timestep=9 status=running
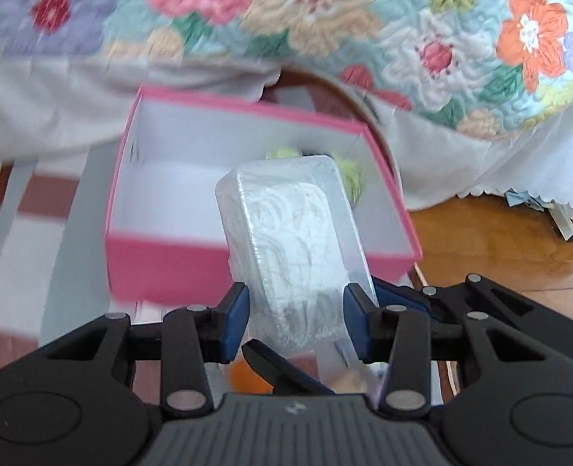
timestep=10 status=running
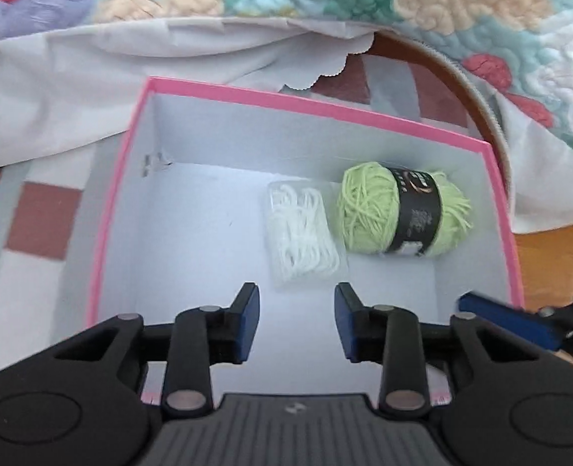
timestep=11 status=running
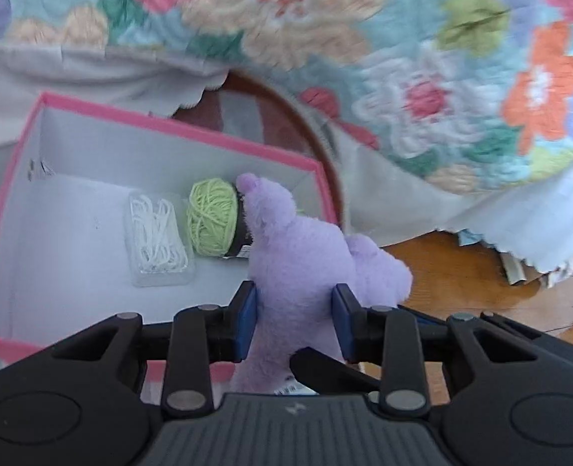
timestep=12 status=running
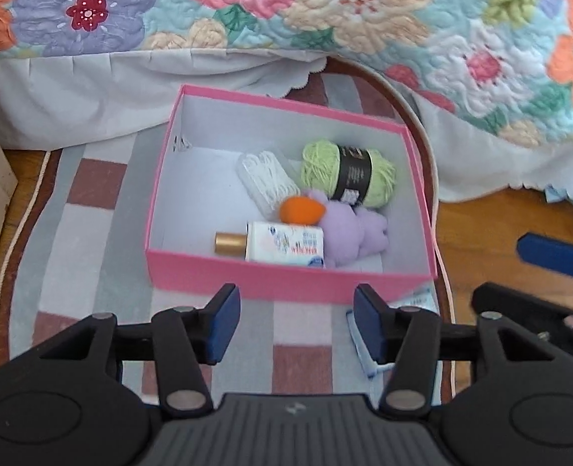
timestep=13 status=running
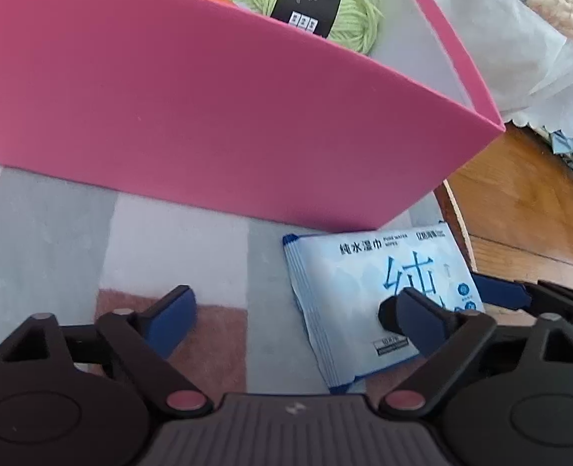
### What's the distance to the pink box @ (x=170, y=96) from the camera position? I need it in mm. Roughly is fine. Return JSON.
{"result_mm": 116}

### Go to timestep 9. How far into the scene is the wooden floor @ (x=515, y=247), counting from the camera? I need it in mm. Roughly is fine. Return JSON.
{"result_mm": 624}

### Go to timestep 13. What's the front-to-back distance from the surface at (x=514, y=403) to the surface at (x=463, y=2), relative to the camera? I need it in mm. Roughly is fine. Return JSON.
{"result_mm": 206}

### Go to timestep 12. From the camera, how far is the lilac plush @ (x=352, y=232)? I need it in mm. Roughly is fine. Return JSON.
{"result_mm": 440}

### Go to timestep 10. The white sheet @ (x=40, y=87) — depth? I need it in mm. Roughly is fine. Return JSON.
{"result_mm": 245}

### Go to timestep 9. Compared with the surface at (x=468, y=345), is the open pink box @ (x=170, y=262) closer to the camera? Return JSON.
{"result": false}

